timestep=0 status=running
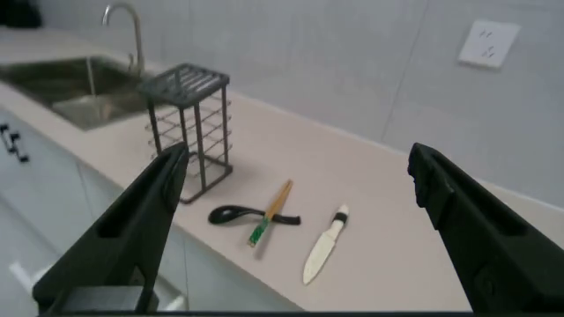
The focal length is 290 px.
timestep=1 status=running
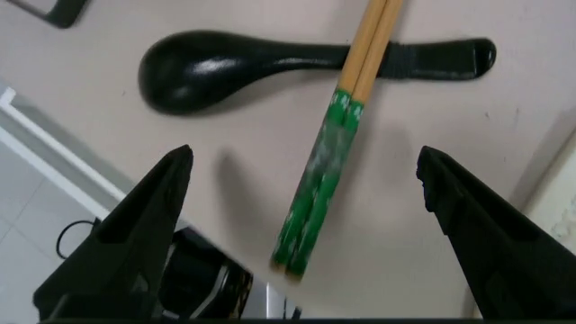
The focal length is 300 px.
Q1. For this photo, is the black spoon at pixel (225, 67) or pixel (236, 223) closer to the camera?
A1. The black spoon at pixel (225, 67)

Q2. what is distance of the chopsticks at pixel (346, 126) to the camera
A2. Roughly 0.117 m

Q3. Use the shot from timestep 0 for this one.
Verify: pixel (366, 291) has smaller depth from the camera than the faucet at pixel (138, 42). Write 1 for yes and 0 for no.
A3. 1

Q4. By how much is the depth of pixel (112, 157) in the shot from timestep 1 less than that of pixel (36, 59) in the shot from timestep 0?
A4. 1.035 m

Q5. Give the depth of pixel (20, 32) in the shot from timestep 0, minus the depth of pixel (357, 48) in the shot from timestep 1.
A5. 1.453 m

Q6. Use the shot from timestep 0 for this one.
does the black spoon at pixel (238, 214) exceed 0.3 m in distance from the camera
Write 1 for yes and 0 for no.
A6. 1

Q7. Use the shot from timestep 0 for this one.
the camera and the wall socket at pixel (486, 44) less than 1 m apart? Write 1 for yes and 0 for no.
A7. 1

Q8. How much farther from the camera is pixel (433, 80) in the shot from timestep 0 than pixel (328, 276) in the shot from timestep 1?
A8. 0.597 m

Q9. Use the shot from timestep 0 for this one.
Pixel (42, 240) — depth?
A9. Roughly 1.297 m

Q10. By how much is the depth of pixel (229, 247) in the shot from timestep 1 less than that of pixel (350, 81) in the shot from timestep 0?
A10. 0.704 m

